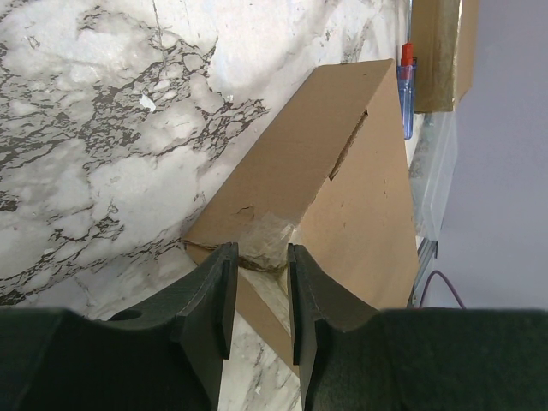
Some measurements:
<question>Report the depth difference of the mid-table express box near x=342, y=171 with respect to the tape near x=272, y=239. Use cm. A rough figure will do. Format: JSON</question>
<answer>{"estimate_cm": 3}</answer>
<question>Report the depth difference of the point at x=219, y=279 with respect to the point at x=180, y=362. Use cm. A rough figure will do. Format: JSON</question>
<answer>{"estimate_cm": 4}</answer>
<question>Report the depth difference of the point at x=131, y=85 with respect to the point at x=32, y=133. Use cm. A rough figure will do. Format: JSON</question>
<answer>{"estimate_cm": 3}</answer>
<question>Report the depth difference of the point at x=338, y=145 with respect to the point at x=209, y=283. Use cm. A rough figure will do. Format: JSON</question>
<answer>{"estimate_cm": 9}</answer>
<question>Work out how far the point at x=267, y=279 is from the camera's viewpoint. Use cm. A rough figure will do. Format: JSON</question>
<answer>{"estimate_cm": 15}</answer>
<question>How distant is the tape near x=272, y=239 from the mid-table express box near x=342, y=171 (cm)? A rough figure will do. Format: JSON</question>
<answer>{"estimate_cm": 6}</answer>
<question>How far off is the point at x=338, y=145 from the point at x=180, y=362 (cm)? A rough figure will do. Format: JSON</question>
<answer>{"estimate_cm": 15}</answer>
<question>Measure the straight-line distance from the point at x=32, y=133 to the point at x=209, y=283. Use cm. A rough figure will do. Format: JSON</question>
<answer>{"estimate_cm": 9}</answer>
